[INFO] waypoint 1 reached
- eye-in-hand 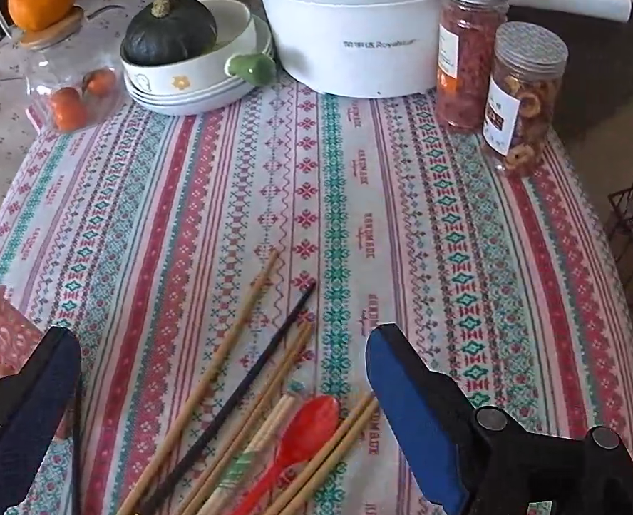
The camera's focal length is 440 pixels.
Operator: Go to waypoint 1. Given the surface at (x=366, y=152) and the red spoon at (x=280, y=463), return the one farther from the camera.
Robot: The surface at (x=366, y=152)
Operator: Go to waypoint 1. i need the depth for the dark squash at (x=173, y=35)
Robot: 14.6 inches
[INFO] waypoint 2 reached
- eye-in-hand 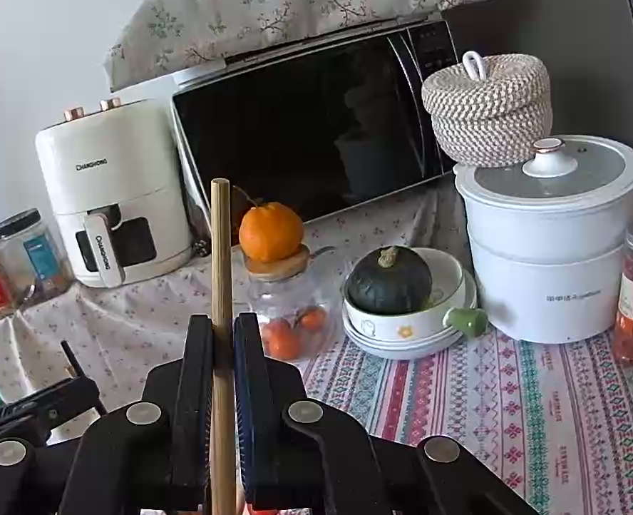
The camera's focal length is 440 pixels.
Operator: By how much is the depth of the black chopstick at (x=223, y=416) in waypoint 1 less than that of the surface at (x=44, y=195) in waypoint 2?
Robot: 21.2 inches
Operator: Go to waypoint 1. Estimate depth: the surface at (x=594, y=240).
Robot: 12.0 inches
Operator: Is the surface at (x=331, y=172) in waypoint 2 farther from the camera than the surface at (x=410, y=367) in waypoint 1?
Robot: Yep
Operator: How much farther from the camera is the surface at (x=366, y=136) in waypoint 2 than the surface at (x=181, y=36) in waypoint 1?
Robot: 10.5 inches
